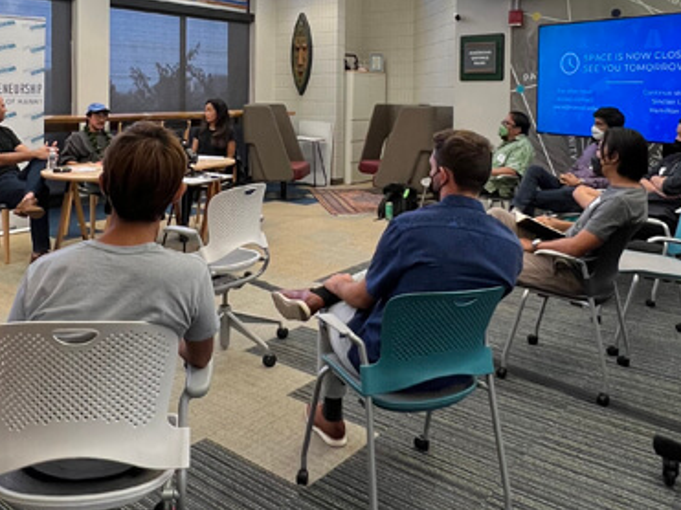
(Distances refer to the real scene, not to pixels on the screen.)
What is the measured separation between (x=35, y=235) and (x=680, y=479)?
180 inches

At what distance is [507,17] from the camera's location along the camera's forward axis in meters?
7.83

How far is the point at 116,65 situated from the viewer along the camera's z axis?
820cm

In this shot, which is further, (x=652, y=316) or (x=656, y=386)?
(x=652, y=316)

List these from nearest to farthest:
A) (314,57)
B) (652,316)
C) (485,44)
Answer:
(652,316) → (485,44) → (314,57)

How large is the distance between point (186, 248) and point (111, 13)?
531 cm

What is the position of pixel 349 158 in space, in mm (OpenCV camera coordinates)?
(113, -1278, 10158)

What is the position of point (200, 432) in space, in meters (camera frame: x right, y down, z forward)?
(-0.52, 0.66, 2.84)

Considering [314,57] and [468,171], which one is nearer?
[468,171]

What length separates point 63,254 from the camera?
5.41ft

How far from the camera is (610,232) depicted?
10.6 feet

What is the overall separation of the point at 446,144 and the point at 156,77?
22.9ft

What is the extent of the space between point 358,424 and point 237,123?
7.03 metres

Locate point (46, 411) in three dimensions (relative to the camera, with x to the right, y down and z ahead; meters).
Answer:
(-0.59, 0.32, 1.52)

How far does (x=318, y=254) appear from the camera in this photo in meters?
6.04

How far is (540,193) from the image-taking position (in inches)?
234

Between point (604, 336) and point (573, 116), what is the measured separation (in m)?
3.55

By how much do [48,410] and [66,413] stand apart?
4 cm

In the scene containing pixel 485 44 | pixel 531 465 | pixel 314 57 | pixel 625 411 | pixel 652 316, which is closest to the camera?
pixel 531 465

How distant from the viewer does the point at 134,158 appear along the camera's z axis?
1700mm

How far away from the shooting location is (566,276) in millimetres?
3299

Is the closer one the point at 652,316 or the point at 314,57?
the point at 652,316

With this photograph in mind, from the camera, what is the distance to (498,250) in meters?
2.28
